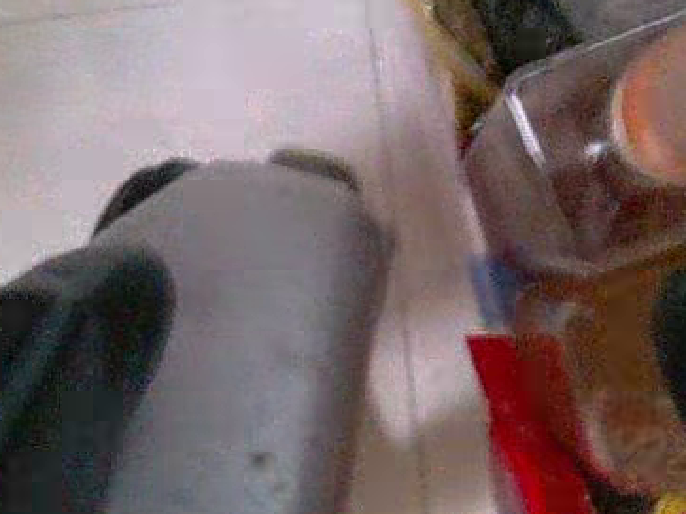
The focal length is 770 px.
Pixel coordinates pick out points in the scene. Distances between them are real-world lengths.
Measured point to point, the spot at pixel column 254, row 46 and the spot at pixel column 131, row 12 are 0.094 metres apart.
Checking the spot at pixel column 84, row 135 against the spot at pixel column 16, row 463, the one with less depth is the spot at pixel column 16, row 463.
The spot at pixel column 16, row 178 sits 0.560 metres from the camera.
The actual distance between the spot at pixel column 446, row 227 and the spot at pixel column 16, row 463 is close to 0.494 metres.
The distance from the spot at pixel column 87, row 129 to the spot at pixel column 84, row 135 is 0.005 metres.
The distance from the camera to the spot at pixel column 131, row 12 comes out to 0.558 metres.
